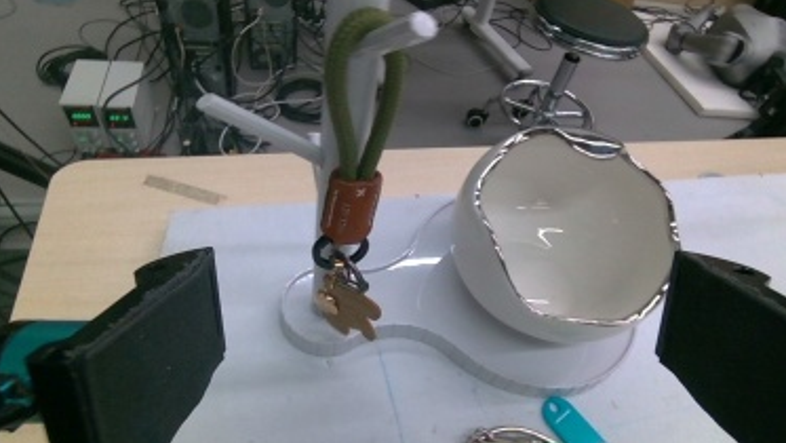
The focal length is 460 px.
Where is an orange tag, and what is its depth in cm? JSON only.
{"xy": [352, 195], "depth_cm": 18.7}
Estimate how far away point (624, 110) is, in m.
1.816
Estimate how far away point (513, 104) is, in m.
1.535
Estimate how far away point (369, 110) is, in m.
0.170
